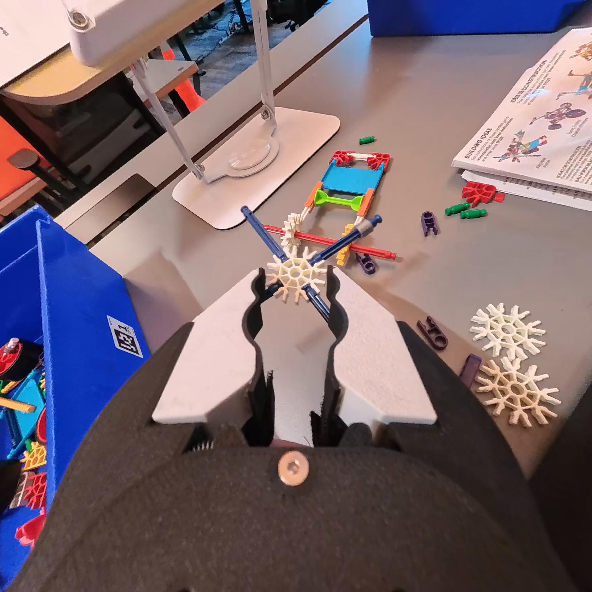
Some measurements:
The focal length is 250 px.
Checking: how far is the red connector seen at (478,192) from my camera right now?
Answer:
The image puts the red connector seen at (478,192) at a depth of 21.5 cm.
what is distance of the grey sleeve seen at (363,229) to the camera
Answer:
The grey sleeve seen at (363,229) is at a depth of 15.3 cm.
Which object has the greater depth, the spot at pixel (237,295) or the light blue panel seen at (352,179)?
Answer:
Depth comparison of the spot at pixel (237,295) and the light blue panel seen at (352,179): the farther is the light blue panel seen at (352,179).
